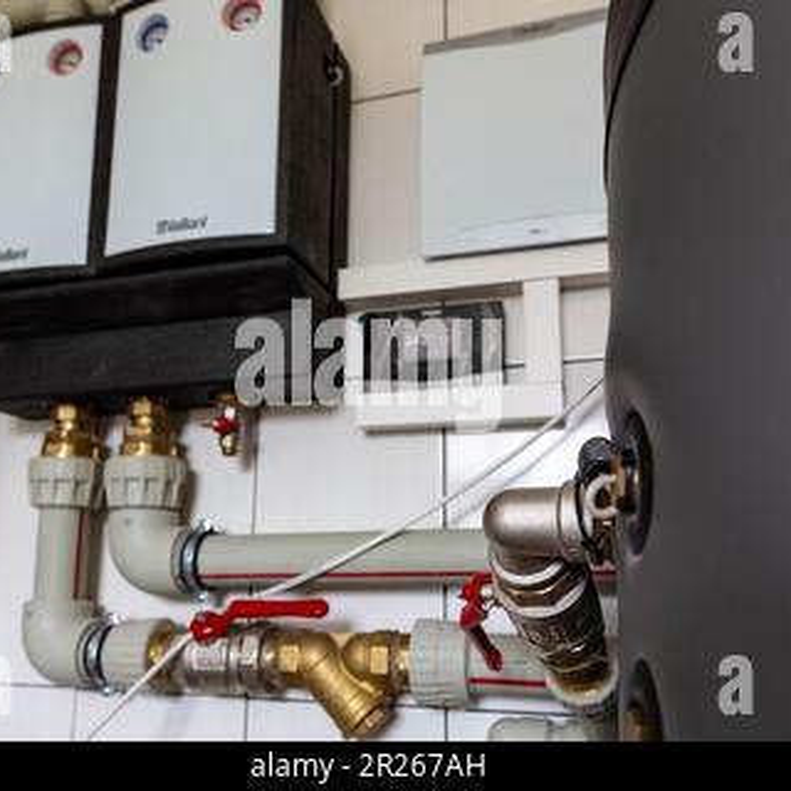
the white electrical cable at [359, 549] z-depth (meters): 1.314
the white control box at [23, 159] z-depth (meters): 1.439
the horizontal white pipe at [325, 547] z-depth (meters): 1.328
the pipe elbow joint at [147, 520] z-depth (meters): 1.405
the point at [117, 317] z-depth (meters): 1.400
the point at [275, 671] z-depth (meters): 1.308
